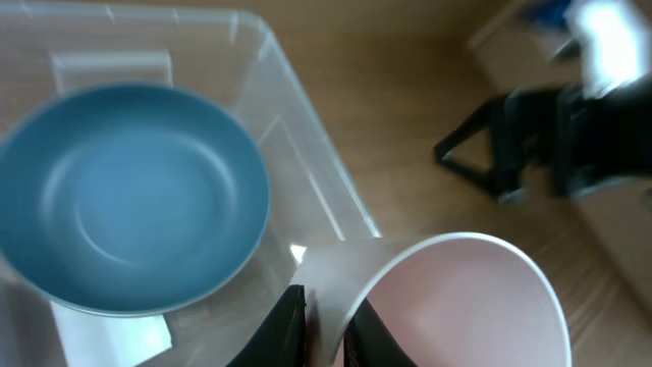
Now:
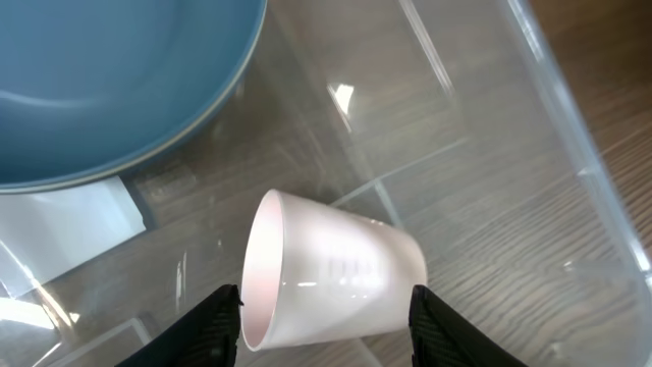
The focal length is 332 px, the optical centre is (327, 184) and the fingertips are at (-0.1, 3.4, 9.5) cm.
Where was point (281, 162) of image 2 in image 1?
[262, 301]
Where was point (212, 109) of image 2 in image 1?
[233, 276]
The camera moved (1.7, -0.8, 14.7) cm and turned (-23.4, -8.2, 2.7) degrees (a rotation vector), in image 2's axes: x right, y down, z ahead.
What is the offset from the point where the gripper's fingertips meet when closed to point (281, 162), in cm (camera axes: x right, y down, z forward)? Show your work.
In image 1: (262, 301)
Lens distortion: small
Without the rotation = (262, 301) rotated by (23.4, 8.2, -2.7) degrees = (315, 162)
Disparity in x = 315 - 281 = 34 px
Pixels from centre = 315 - 327 = -12 px
Depth = (focal length · move right - pixels from centre · move ahead) / disparity = (332 · 1.7 - (-12) · 14.7) / 34 = (564.4 - (-176.4)) / 34 = 740.8 / 34 = 21.8 cm
Right of the camera = (x - centre x) · depth / focal length = (281 - 327) · 21.8 / 332 = -3.0 cm
Down from the camera = (y - centre y) · depth / focal length = (162 - 184) · 21.8 / 332 = -1.4 cm
Offset = (right, down, depth) - fingertips = (-3.0, -1.4, 21.8) - (-0.1, 3.4, 9.5) = (-2.9, -4.8, 12.3) cm
Between the fingers? no
